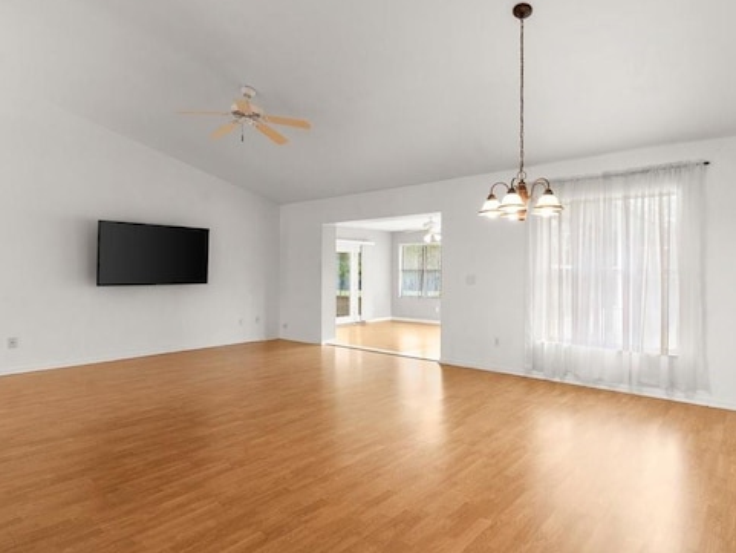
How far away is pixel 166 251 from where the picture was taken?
7.52 metres

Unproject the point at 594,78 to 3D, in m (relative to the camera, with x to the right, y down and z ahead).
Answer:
(2.07, -1.79, 3.80)

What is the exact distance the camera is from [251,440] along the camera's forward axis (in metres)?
3.74

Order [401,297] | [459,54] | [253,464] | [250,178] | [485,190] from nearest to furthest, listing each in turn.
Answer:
1. [253,464]
2. [459,54]
3. [485,190]
4. [250,178]
5. [401,297]

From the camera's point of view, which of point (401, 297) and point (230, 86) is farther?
point (401, 297)

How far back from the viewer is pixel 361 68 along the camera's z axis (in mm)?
4343

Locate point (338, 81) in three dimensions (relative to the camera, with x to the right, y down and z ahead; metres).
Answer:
(-0.29, -2.06, 4.66)

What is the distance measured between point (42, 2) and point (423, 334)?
7.97 metres

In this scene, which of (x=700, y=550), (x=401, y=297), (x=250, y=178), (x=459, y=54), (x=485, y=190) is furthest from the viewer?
(x=401, y=297)

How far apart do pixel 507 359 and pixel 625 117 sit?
132 inches

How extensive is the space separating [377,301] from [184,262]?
5.90m

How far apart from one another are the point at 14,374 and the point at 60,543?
501 centimetres

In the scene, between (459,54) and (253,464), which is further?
(459,54)

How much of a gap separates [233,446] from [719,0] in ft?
16.0

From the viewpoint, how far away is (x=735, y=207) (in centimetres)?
421

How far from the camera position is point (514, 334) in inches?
232

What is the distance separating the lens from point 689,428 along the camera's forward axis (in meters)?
3.76

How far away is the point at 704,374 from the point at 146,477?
17.3 ft

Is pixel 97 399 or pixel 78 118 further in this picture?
pixel 78 118

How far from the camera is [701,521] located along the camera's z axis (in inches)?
91.5

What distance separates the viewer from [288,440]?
3.72 meters

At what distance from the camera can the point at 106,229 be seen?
271 inches

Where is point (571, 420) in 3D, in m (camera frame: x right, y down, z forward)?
(1.97, 1.39, 4.03)
